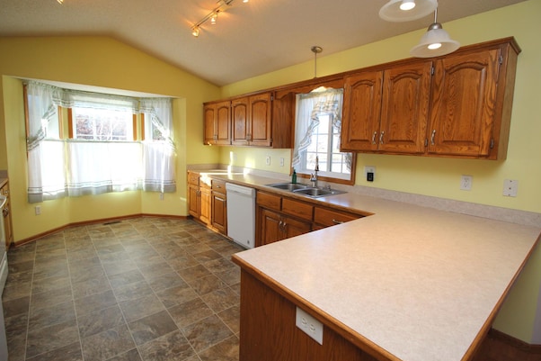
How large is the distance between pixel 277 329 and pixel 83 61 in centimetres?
425

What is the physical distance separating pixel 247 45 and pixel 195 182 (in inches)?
91.4

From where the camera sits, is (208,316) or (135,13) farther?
(135,13)

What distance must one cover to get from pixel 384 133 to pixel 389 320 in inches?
71.5

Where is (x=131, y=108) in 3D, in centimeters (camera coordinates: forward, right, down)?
(471, -237, -123)

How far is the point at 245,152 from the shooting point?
4.59m

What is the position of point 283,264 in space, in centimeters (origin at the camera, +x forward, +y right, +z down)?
(123, 6, 37)

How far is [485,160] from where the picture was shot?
6.94 ft

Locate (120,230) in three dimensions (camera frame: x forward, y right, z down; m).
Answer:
(4.27, -2.31, 0.78)

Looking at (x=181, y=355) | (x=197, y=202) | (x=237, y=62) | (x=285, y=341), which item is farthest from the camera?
(x=197, y=202)

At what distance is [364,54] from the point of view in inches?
111

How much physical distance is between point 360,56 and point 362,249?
2224 mm

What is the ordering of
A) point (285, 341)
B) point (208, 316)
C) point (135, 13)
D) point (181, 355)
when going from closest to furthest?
point (285, 341)
point (181, 355)
point (208, 316)
point (135, 13)

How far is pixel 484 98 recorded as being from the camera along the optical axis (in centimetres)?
184

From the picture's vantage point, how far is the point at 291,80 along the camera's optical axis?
3645 mm

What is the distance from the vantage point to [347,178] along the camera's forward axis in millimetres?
3138

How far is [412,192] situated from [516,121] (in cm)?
89

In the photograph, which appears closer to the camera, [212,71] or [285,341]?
[285,341]

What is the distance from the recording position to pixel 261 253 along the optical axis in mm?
1347

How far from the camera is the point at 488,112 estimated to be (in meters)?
1.83

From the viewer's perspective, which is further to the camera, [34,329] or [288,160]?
[288,160]

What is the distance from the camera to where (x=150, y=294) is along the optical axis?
2568 millimetres

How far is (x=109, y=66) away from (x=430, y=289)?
4552 mm
